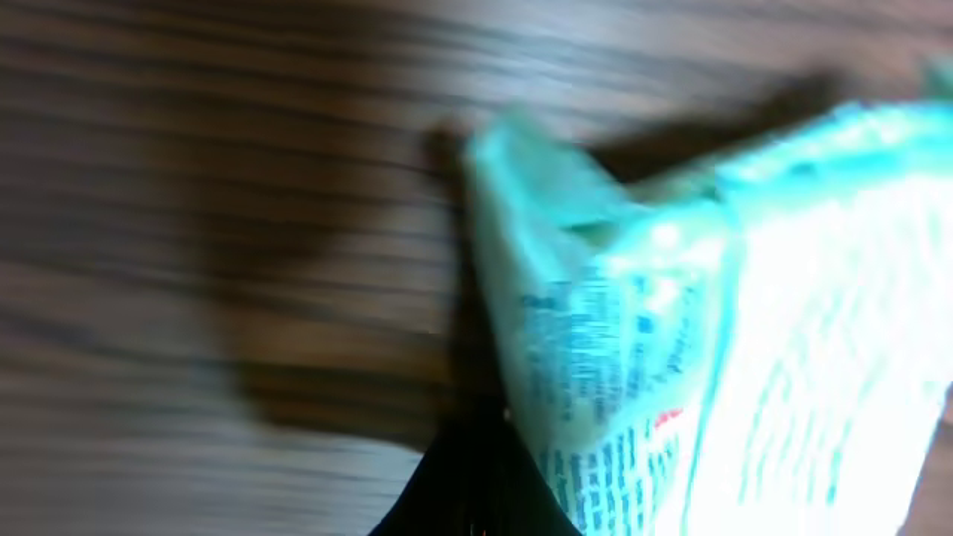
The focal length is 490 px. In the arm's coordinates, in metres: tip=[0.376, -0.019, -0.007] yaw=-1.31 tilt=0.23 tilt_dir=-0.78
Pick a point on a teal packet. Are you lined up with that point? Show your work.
Teal packet: pixel (719, 298)
Where the gripper would land: (471, 435)
Error right in the image ≈ 0.048 m
Error up in the image ≈ 0.028 m
Image right, in the arm's axes = (cos(yaw), sin(yaw)) = (cos(-1.31), sin(-1.31)) = (0.258, -0.966)
Image up, in the arm's axes = (-sin(yaw), cos(yaw)) = (0.966, 0.258)
Move = error right × image right + error up × image up = 0.048 × (0.258, -0.966) + 0.028 × (0.966, 0.258) = (0.039, -0.039) m
Target = tip + move = (0.376, -0.019) + (0.039, -0.039) = (0.415, -0.058) m
Distance to move = √(0.039² + (-0.039)²) = 0.055 m
Lined up (within 0.02 m)? 0.055 ≥ 0.02, so no
